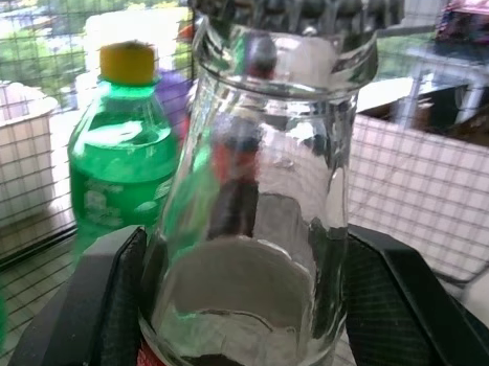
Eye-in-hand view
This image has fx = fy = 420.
From the camera's own point of view, is the cap at (128, 62) toward its left or right?
[A] right
[B] left
-> B
Pushing the cap at (128, 62) leftward: does that bring it nearer the image centre?
[A] no
[B] yes
-> A
